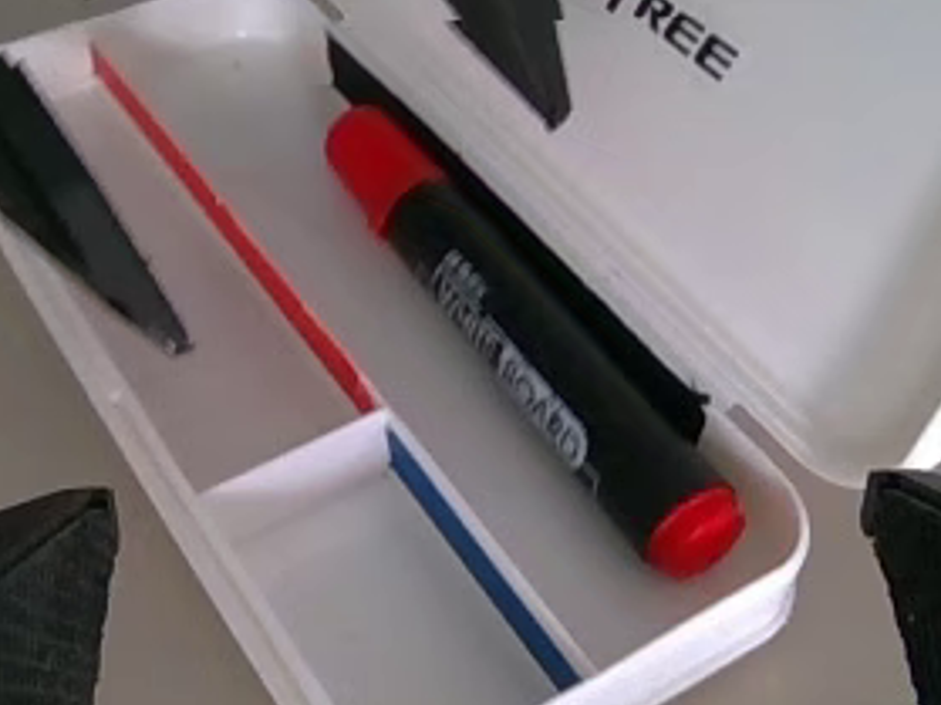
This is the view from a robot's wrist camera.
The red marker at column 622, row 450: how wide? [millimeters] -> 18 mm
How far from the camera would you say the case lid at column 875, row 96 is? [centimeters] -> 19.8 cm
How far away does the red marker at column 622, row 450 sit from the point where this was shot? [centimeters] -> 22.5 cm
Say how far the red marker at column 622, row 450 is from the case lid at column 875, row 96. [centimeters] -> 6.9 cm
